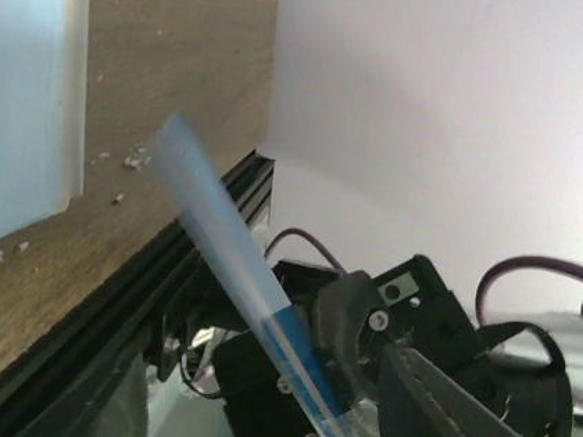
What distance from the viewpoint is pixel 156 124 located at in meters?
0.358

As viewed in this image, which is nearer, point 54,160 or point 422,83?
point 54,160

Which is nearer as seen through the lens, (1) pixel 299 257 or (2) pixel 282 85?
(2) pixel 282 85

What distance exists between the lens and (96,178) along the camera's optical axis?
292mm

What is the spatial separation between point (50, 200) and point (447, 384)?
20.3 cm

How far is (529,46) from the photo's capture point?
2.151 feet

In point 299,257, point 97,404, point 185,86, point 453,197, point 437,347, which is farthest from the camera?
point 299,257

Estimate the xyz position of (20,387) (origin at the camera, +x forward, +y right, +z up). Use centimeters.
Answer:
(25.7, -13.0, -8.1)

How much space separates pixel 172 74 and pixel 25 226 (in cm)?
18.2

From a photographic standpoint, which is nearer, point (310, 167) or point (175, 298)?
point (175, 298)

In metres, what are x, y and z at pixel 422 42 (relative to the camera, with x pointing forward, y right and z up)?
(0.676, 0.164, 0.221)

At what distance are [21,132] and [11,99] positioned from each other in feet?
0.048

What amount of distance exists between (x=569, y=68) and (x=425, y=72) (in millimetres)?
167

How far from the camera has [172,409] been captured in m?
0.486

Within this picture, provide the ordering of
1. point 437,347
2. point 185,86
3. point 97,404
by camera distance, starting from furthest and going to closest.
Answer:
point 185,86 → point 437,347 → point 97,404

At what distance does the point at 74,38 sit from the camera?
0.224 meters

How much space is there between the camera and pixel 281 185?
0.777 m

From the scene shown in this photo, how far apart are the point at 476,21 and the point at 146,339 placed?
20.98 inches

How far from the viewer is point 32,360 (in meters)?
0.263

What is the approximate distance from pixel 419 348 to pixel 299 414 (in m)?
0.054

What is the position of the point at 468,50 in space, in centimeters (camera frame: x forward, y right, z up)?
(67.0, 21.8, 20.7)

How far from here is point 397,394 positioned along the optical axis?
0.283ft

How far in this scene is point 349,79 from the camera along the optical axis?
70.7 cm
